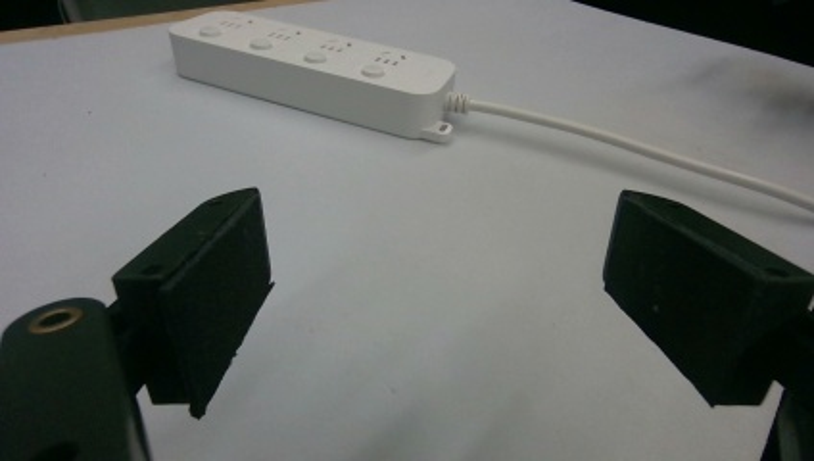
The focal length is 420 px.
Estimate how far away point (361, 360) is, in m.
0.154
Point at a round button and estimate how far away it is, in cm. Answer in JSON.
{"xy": [210, 31], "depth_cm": 29.2}
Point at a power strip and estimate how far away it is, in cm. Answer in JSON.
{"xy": [375, 85], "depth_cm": 26.2}
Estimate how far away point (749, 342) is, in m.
0.069
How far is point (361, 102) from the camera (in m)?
0.271
